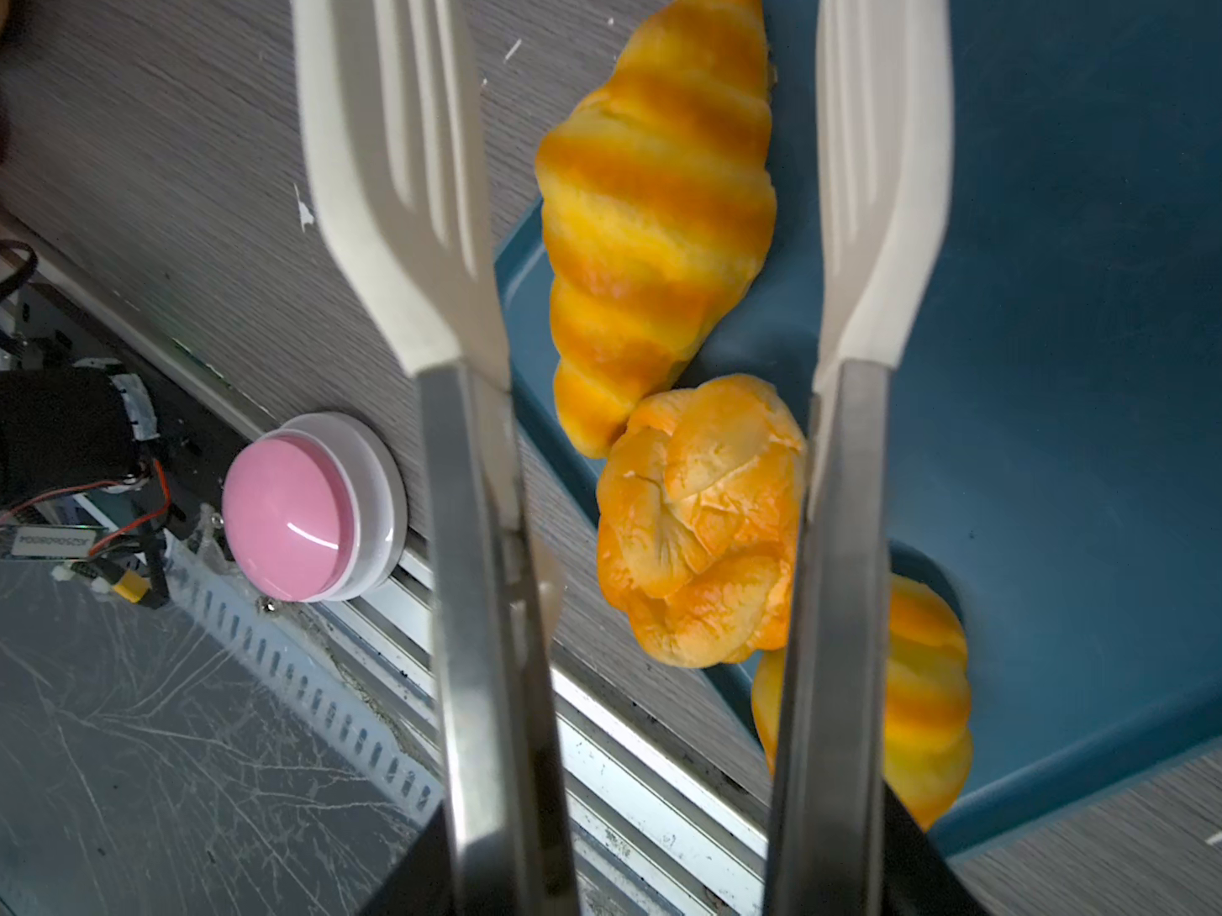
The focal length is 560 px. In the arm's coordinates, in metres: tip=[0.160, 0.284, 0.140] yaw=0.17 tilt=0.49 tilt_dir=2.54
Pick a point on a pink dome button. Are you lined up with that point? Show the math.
Pink dome button: pixel (295, 509)
Where the gripper would land: (762, 564)
Gap right in the picture ≈ -0.206 m
Gap up in the picture ≈ -0.006 m (as if seen from straight overhead; perspective puts the point's pixel above the landing spot)
Picture right, in the arm's axes = (cos(yaw), sin(yaw)) = (cos(0.17), sin(0.17)) = (0.986, 0.169)
Picture up, in the arm's axes = (-sin(yaw), cos(yaw)) = (-0.169, 0.986)
Move = gap right · picture right + gap up · picture up = -0.206 · (0.986, 0.169) + (-0.006) · (-0.169, 0.986) = (-0.202, -0.041) m
New position = tip + move = (0.160, 0.284) + (-0.202, -0.041) = (-0.042, 0.243) m
Distance to move = √((-0.202)² + (-0.041)²) = 0.206 m
Lined up (within 0.02 m)? 0.206 ≥ 0.02, so no
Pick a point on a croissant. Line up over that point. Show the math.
Croissant: pixel (656, 204)
Where the gripper would land: (762, 564)
Gap right in the picture ≈ -0.030 m
Gap up in the picture ≈ 0.097 m
Picture right, in the arm's axes = (cos(yaw), sin(yaw)) = (cos(0.17), sin(0.17)) = (0.986, 0.169)
Picture up, in the arm's axes = (-sin(yaw), cos(yaw)) = (-0.169, 0.986)
Move = gap right · picture right + gap up · picture up = -0.030 · (0.986, 0.169) + 0.097 · (-0.169, 0.986) = (-0.046, 0.091) m
New position = tip + move = (0.160, 0.284) + (-0.046, 0.091) = (0.114, 0.375) m
Distance to move = √((-0.046)² + 0.091²) = 0.102 m
Lined up to begin with (within 0.02 m)? 0.102 ≥ 0.02, so no
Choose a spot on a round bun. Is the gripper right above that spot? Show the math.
Round bun: pixel (701, 519)
Where the gripper would land: (762, 564)
Gap right in the picture ≈ -0.019 m
Gap up in the picture ≈ 0.010 m
Picture right, in the arm's axes = (cos(yaw), sin(yaw)) = (cos(0.17), sin(0.17)) = (0.986, 0.169)
Picture up, in the arm's axes = (-sin(yaw), cos(yaw)) = (-0.169, 0.986)
Move = gap right · picture right + gap up · picture up = -0.019 · (0.986, 0.169) + 0.010 · (-0.169, 0.986) = (-0.020, 0.007) m
New position = tip + move = (0.160, 0.284) + (-0.020, 0.007) = (0.140, 0.291) m
Distance to move = √((-0.020)² + 0.007²) = 0.021 m
Lined up (within 0.02 m)? 0.021 ≥ 0.02, so no
